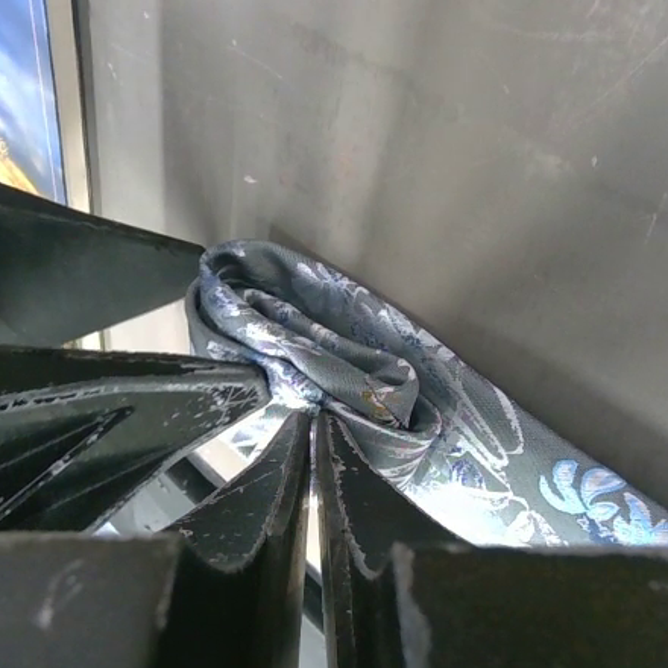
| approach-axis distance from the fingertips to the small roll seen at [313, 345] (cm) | 1 |
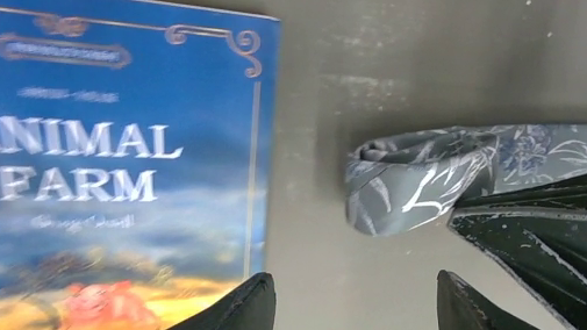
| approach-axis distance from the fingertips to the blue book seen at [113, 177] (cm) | 5 |
